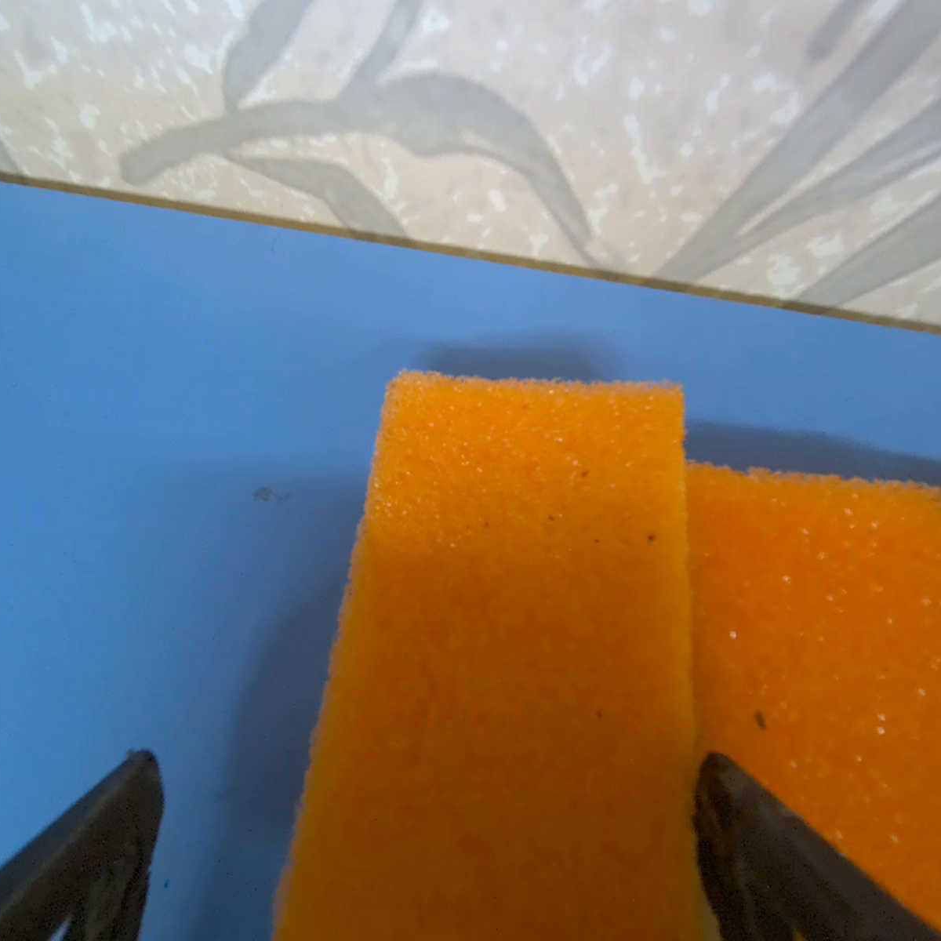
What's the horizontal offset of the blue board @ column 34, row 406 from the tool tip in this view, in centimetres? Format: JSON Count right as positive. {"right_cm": -11.1}
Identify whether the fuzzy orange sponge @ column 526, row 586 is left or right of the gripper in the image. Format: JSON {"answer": "right"}
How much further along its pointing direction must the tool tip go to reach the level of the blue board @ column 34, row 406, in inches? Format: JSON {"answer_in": 3.1}
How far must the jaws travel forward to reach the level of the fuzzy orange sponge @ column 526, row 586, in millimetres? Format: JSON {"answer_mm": 20}
